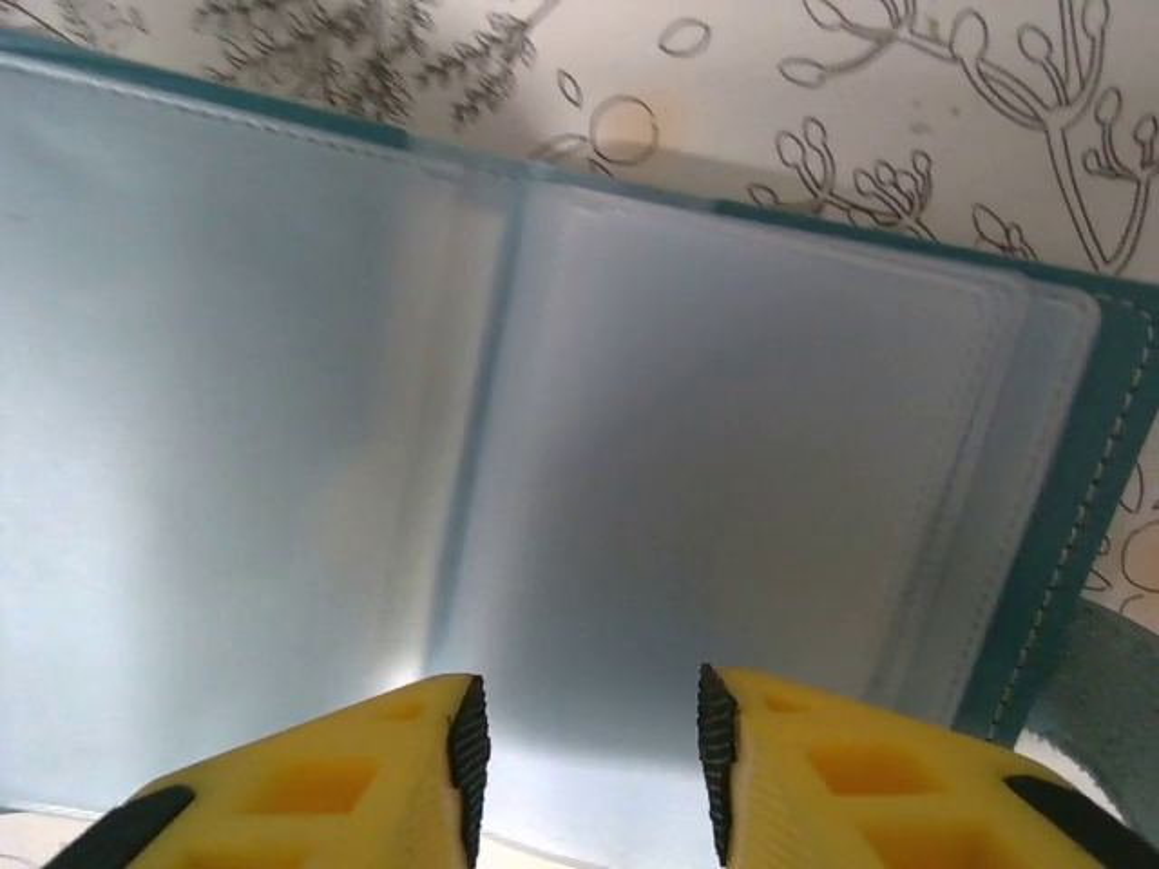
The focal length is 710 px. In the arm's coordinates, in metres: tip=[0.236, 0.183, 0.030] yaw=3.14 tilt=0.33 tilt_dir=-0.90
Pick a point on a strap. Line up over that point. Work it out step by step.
Strap: at (1096, 710)
Going straight down, the gripper lands at: (604, 673)
Gap right in the picture ≈ 0.065 m
Gap up in the picture ≈ -0.002 m
Picture right, in the arm's axes = (cos(yaw), sin(yaw)) = (cos(3.14), sin(3.14)) = (-1.000, 0.002)
Picture up, in the arm's axes = (-sin(yaw), cos(yaw)) = (-0.002, -1.000)
Move = gap right · picture right + gap up · picture up = 0.065 · (-1.000, 0.002) + (-0.002) · (-0.002, -1.000) = (-0.065, 0.002) m
New position = tip + move = (0.236, 0.183) + (-0.065, 0.002) = (0.171, 0.185) m
Length of the move = √((-0.065)² + 0.002²) = 0.065 m
Already lined up (within 0.02 m)? 0.065 ≥ 0.02, so no
